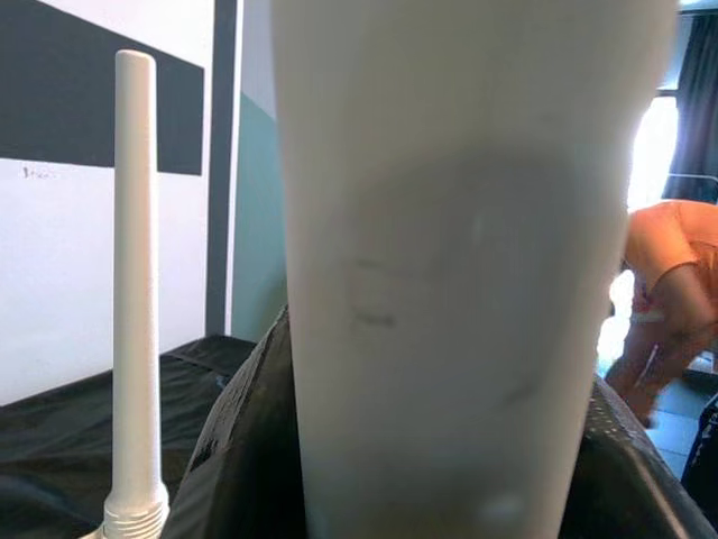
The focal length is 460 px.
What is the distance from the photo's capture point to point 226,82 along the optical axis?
2.963 ft

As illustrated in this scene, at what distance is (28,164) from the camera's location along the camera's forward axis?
2.043 feet

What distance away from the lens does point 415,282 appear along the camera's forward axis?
5.5 centimetres

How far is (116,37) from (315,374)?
2.793 feet

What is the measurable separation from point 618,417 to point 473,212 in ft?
0.131

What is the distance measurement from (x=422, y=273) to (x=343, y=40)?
28 mm

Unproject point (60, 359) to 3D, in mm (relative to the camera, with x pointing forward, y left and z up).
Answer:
(694, 475, -143)

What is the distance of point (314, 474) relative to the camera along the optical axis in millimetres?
58

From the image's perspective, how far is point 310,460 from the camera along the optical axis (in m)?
0.058

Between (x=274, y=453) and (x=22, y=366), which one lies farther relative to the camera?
(x=22, y=366)

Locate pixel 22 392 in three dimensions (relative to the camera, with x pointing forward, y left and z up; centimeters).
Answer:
(65.0, 50.1, -18.2)

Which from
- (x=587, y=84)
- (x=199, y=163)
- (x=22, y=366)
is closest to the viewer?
(x=587, y=84)

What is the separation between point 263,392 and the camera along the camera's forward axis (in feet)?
0.204

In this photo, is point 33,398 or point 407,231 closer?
point 407,231

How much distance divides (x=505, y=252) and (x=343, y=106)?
25 mm

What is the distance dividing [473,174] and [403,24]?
1.8 cm

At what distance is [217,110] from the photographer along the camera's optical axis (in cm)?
89.4

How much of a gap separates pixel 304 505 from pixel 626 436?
4.6cm

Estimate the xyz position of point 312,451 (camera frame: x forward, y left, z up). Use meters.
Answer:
(0.057, 0.007, -0.023)

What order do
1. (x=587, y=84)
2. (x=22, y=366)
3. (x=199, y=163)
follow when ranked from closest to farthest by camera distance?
(x=587, y=84) < (x=22, y=366) < (x=199, y=163)

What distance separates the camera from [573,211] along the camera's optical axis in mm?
52

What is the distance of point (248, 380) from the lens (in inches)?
2.63
